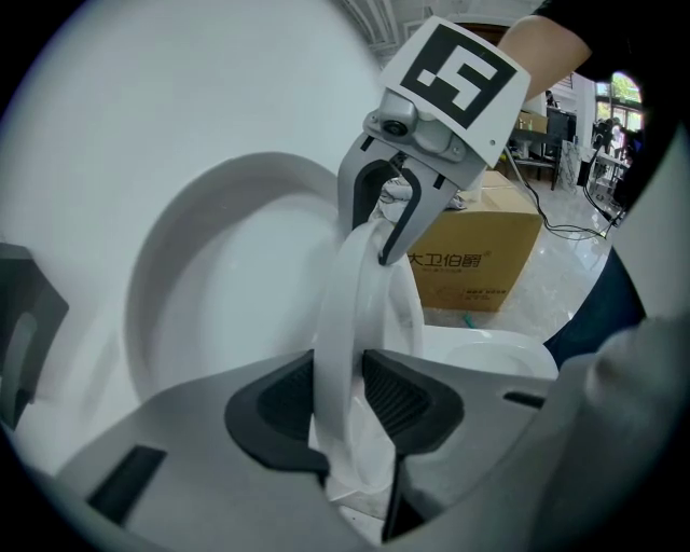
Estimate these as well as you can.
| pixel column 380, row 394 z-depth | 7.3 cm |
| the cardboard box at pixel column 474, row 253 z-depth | 57.5 cm |
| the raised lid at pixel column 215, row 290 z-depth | 9.9 cm |
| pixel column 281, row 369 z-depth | 6.5 cm |
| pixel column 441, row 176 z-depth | 10.7 cm |
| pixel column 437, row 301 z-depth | 86.9 cm |
